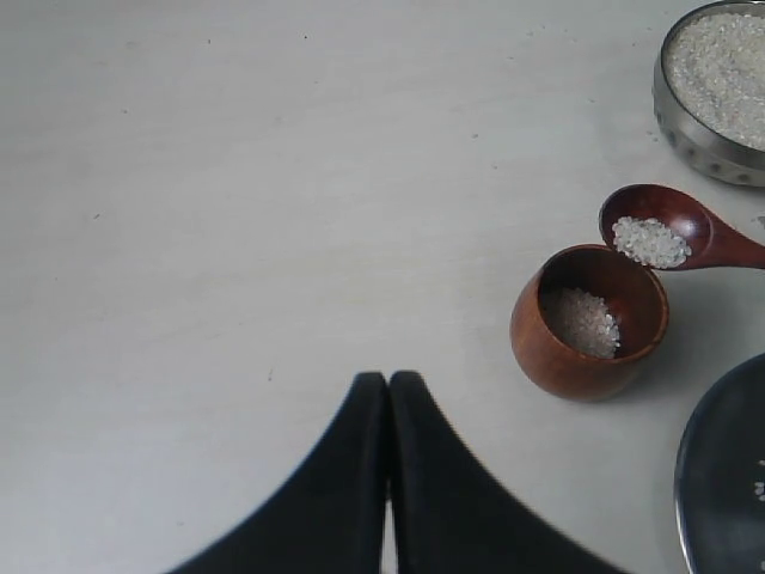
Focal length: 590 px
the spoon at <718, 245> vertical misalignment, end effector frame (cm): 2.9 down
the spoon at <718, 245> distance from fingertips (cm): 25.7
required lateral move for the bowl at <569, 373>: right
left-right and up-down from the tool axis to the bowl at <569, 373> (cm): 9.6 right, 9.1 down
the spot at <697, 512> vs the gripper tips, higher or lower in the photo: lower
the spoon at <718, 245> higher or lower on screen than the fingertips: higher
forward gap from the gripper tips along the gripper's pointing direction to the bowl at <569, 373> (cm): 16.6
